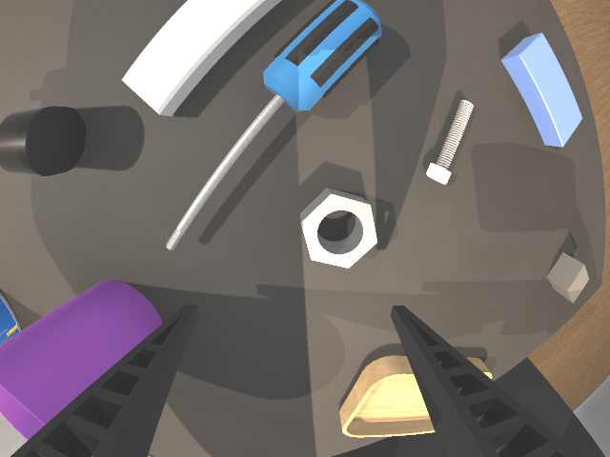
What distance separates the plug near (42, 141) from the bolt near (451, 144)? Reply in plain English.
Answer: Approximately 162 millimetres.
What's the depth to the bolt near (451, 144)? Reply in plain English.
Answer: 95 millimetres from the camera.
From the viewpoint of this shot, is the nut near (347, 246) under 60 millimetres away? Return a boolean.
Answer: false
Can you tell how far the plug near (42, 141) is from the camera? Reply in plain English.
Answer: Roughly 66 millimetres.
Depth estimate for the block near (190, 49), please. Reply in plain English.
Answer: Approximately 76 millimetres.
